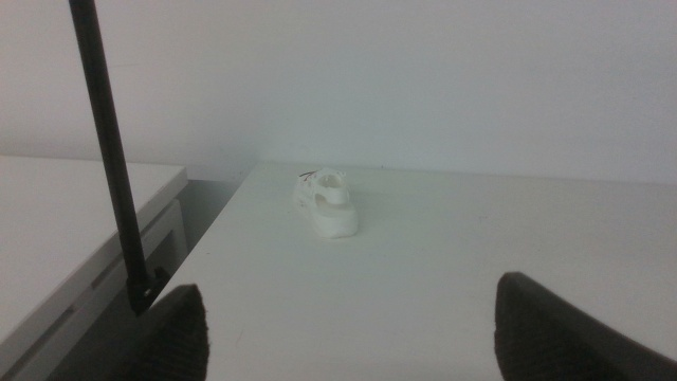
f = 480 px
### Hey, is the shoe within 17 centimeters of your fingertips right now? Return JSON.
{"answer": false}

